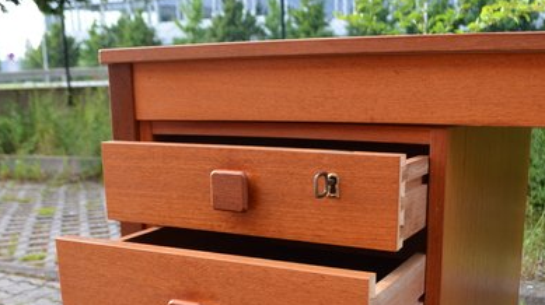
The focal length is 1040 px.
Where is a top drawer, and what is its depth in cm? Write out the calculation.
Location: (268, 192)
Edges: (105, 178), (425, 203)
Size in pixels = sqrt((425 - 105)^2 + (203 - 178)^2) = 321 px
Actual size: about 45.2 cm
Depth = focal length * actual size / size in pixels = 1040 * 45.2 / 321 = 146.4 cm
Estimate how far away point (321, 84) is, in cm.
151.1
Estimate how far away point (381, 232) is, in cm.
141.0
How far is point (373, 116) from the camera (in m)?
1.496
